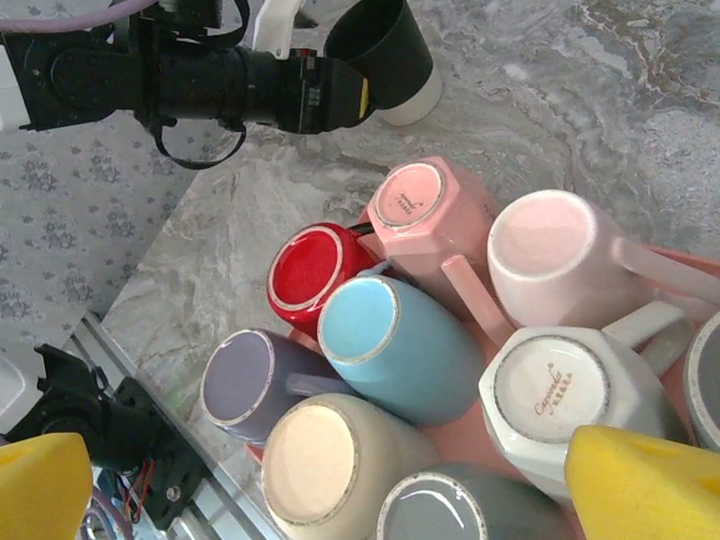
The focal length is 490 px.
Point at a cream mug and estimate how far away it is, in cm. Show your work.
Location: (337, 452)
Opposite edges: (290, 538), (380, 410)
Span in the image = √((380 - 290)² + (538 - 410)²) = 156 px
Real span ≈ 8.5 cm
Distance from the camera = focal length · real span / span in the image = 490 · 8.5 / 156 = 26.7 cm
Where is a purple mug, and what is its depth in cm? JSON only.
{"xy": [260, 373], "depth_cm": 33.7}
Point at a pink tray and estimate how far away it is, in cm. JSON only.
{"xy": [461, 439], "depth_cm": 32.1}
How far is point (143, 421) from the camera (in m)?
0.49
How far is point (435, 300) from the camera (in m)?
0.32
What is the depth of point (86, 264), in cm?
72.8
